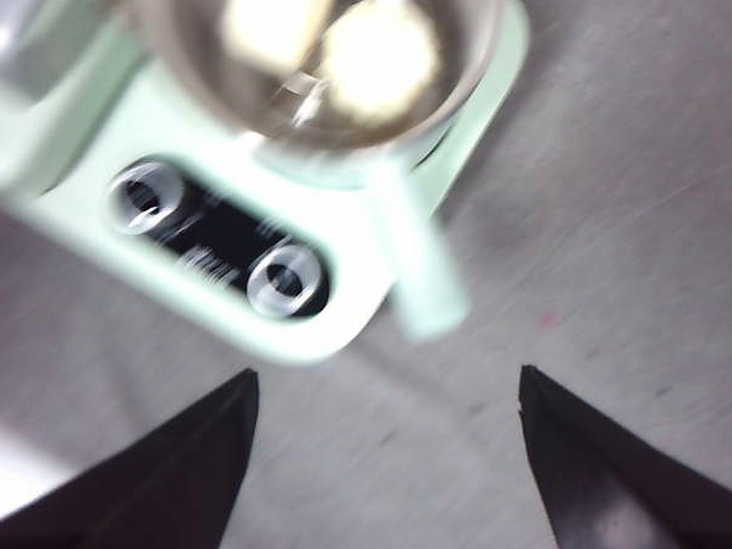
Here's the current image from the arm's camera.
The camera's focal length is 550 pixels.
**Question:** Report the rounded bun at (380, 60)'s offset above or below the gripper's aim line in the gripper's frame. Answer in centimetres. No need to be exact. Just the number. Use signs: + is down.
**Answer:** -6

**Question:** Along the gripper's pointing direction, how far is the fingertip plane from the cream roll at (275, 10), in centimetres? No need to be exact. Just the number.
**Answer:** 17

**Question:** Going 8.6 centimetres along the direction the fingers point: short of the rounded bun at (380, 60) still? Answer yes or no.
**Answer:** yes

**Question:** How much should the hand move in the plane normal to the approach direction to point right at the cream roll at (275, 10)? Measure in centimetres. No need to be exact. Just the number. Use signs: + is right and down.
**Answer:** (-5, -8)

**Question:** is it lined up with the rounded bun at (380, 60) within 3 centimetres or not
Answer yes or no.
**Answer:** no

